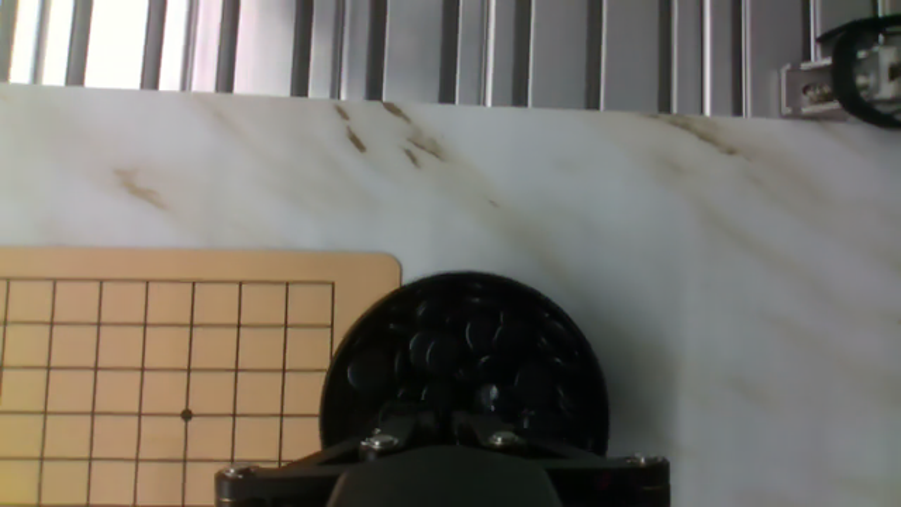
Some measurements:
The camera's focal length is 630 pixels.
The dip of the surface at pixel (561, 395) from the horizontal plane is 13°.
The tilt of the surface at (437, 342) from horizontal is 8°.
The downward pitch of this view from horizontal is 84°.
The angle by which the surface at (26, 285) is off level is 0°.
